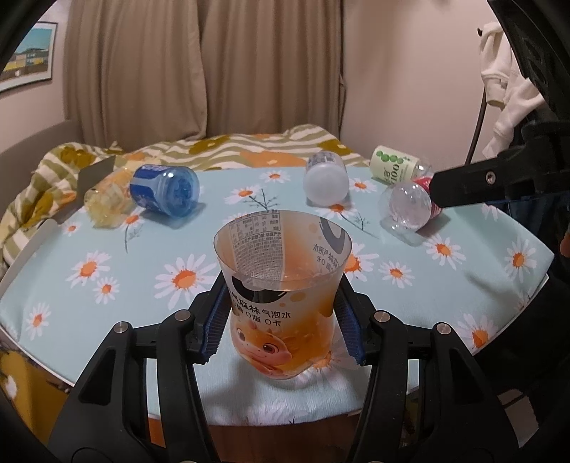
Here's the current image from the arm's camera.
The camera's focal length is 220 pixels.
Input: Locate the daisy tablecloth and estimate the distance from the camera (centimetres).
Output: (107, 256), 19.1 cm
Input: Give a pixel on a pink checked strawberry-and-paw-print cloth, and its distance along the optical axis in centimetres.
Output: Not in frame.
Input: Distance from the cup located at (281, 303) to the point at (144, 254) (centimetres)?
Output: 19.5
